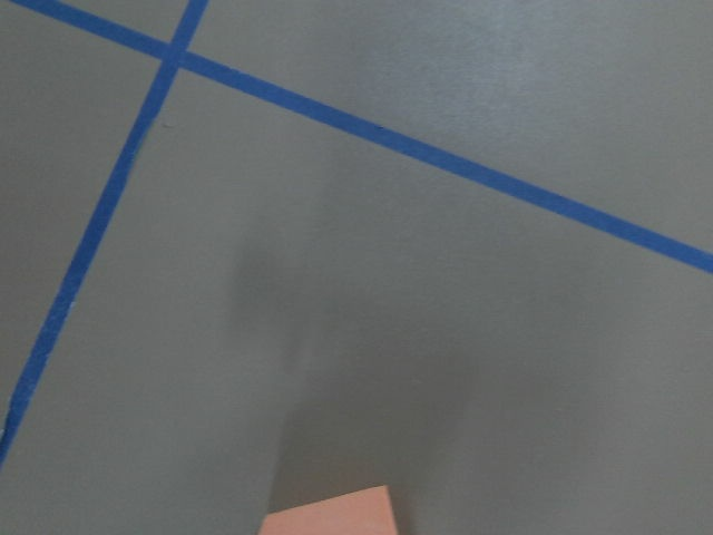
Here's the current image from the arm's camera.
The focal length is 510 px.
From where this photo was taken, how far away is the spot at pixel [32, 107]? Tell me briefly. Maybe 0.276 m.
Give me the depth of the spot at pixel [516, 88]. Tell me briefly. I'd estimate 0.283 m.
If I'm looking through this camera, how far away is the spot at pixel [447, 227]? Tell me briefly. Looks like 0.276 m.
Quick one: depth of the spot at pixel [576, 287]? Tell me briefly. I'd estimate 0.275 m.
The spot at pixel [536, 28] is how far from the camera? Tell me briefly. 0.286 m, roughly.
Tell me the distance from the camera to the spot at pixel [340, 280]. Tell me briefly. Maybe 0.272 m.
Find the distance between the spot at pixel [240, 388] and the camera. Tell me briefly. About 0.266 m.
